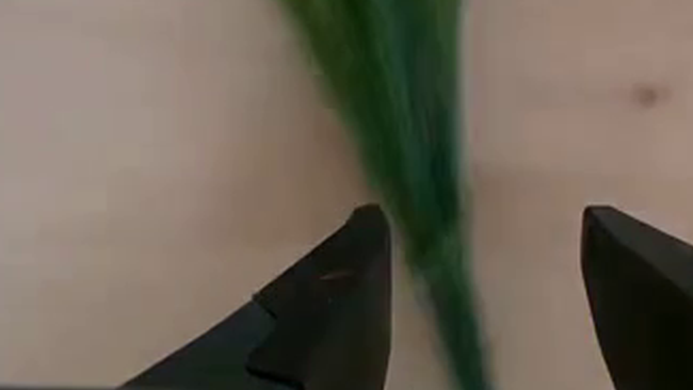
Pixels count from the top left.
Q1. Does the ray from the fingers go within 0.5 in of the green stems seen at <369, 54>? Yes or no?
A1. no

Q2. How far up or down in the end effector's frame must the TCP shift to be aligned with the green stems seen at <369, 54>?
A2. up by 0.9 in

